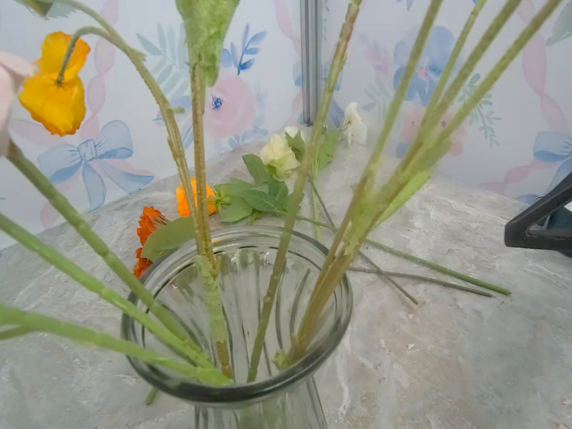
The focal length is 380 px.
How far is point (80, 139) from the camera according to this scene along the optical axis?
63.4cm

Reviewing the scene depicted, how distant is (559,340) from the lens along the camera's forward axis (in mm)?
382

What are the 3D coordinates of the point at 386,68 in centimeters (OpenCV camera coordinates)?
(20.4, -27.2, 77.3)

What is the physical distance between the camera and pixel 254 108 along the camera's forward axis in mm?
841

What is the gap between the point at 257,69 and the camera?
2.668 feet

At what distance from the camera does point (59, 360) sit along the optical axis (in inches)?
16.22

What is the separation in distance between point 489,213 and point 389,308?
0.872ft

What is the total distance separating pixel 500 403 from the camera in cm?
33.2

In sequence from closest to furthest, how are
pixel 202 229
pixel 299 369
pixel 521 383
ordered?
pixel 299 369, pixel 202 229, pixel 521 383

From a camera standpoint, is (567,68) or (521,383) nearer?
(521,383)

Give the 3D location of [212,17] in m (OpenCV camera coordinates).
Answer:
(-0.034, -0.086, 0.192)

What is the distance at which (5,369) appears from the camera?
1.335ft

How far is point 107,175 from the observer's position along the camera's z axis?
678mm

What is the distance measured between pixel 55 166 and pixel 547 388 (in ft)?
2.30

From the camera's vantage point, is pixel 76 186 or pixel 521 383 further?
pixel 76 186

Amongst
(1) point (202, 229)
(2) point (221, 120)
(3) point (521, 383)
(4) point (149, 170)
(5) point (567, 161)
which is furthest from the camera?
(2) point (221, 120)

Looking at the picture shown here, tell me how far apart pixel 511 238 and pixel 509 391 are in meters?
0.20

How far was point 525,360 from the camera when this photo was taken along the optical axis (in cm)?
36.6

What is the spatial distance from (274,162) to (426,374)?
0.44 metres

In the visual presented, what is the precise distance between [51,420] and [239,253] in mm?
287

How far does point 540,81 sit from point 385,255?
370 millimetres

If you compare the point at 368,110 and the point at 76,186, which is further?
the point at 368,110

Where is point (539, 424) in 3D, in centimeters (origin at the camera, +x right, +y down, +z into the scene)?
(23.2, 17.9, 31.3)
